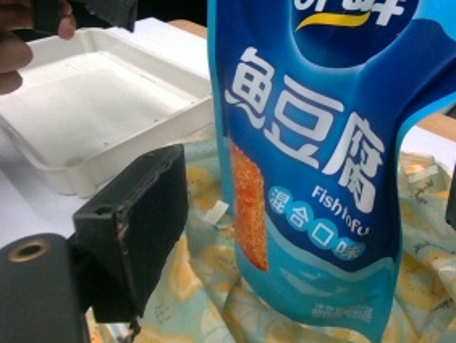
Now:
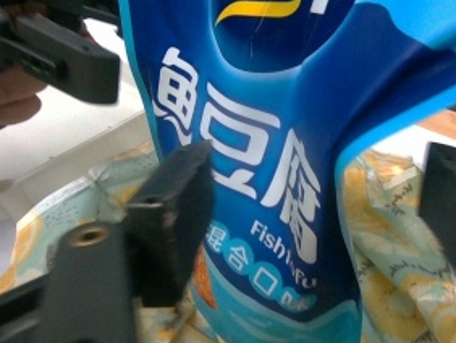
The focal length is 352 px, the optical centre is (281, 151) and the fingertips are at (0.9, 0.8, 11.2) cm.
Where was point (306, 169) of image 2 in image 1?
[370, 137]
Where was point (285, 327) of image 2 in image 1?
[332, 278]
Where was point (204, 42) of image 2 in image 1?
[283, 43]
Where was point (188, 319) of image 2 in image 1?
[236, 282]
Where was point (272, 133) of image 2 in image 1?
[336, 116]
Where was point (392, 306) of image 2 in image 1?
[414, 282]
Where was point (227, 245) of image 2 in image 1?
[290, 206]
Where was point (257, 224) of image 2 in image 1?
[318, 188]
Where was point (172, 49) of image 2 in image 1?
[250, 48]
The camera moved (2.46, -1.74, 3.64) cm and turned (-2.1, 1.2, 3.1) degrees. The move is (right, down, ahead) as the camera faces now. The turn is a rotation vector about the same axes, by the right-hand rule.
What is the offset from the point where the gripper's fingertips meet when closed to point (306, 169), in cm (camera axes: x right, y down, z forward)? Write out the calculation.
Same point in image 1: (370, 137)
Lens distortion: small
Without the rotation = (370, 137) rotated by (2.1, -1.2, -3.1) degrees = (361, 120)
Shift in x = 361 - 306 = 55 px
Pixels from centre = 361 - 281 = 80 px
Depth = (focal length × move right - pixels from centre × move ahead) / shift = (352 × 2.46 - 80 × 3.64) / 55 = (865.92 - 291.2) / 55 = 574.72 / 55 = 10.4 cm
Right of the camera = (x - centre x) × depth / focal length = (306 - 281) × 10.4 / 352 = 0.7 cm
Down from the camera = (y - centre y) × depth / focal length = (169 - 151) × 10.4 / 352 = 0.5 cm
Offset = (right, down, depth) - fingertips = (0.7, 0.5, 10.4) - (0.9, 0.8, 11.2) = (-0.2, -0.3, -0.8) cm
If I closed now, would that point be between the fingertips? yes
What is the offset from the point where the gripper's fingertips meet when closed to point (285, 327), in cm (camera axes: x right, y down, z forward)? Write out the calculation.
Same point in image 1: (332, 278)
Lens distortion: small
Without the rotation = (332, 278) rotated by (2.1, -1.2, -3.1) degrees = (330, 261)
Shift in y = 261 - 327 = -66 px
Pixels from centre = 261 - 151 = 110 px
Depth = (focal length × move down - pixels from centre × move ahead) / shift = (352 × (-1.74) - 110 × 3.64) / (-66) = (-612.48 - 400.4) / (-66) = -1012.88 / (-66) = 15.3 cm
Right of the camera = (x - centre x) × depth / focal length = (285 - 281) × 15.3 / 352 = 0.2 cm
Down from the camera = (y - centre y) × depth / focal length = (327 - 151) × 15.3 / 352 = 7.7 cm
Offset = (right, down, depth) - fingertips = (0.2, 7.7, 15.3) - (0.9, 0.8, 11.2) = (-0.7, 6.9, 4.1) cm
If I closed now, would that point be between the fingertips? no
